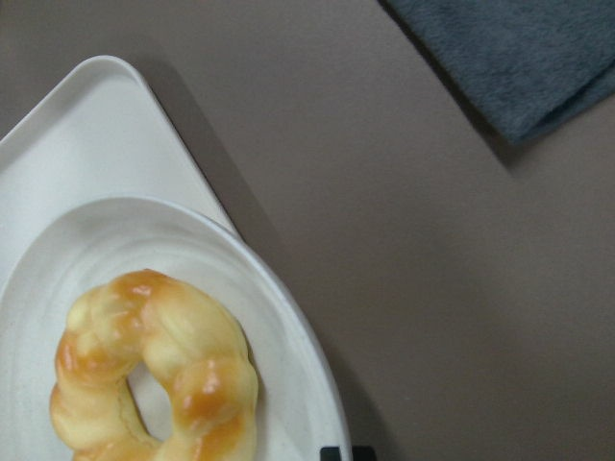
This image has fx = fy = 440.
**Give me the direct distance from the point at 528,274 to the point at 98,341.
1) 197 mm
2) 360 mm
3) 658 mm
4) 108 mm**
1)

**Please verify whether the lens is less than 90 mm from the point at 448,276.
1) Yes
2) No**
2)

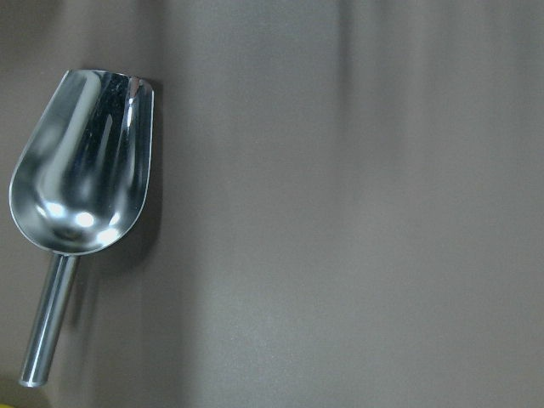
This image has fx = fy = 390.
**Give me the direct distance from the point at 490,339 to the point at 332,245.
1) 157 mm
2) 284 mm**
1)

**Please verify whether the lens is less than 600 mm from the point at 448,348.
1) Yes
2) No**
1)

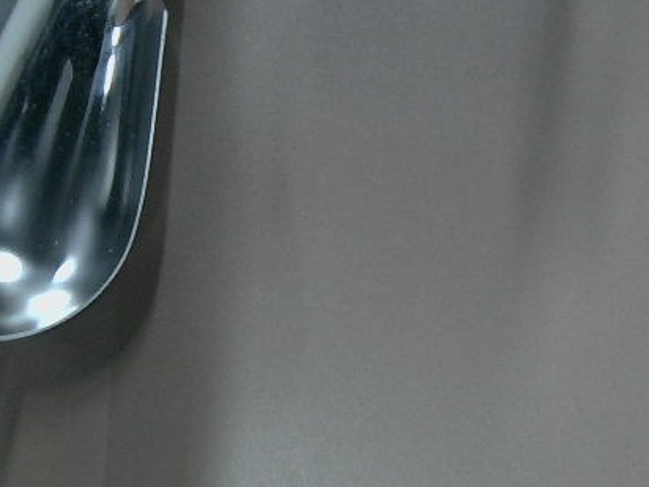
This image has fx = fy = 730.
**Give me the direct distance from the point at 463,182 to the point at 211,224.
1) 22 mm
2) 103 mm
3) 47 mm**
2)

**Please verify whether the lens is less than 200 mm from the point at 591,204.
1) No
2) Yes**
1)

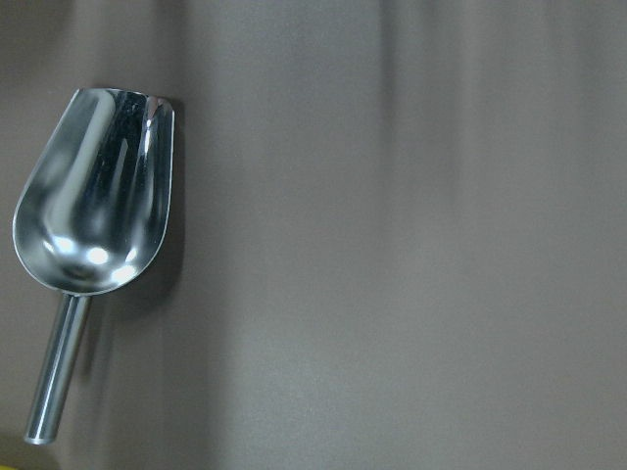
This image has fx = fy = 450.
**Give me the direct distance from the point at 207,324 to the point at 402,124.
1) 127 mm
2) 205 mm**
2)

**Please verify whether the lens is less than 440 mm from the point at 389,17.
1) Yes
2) No**
1)

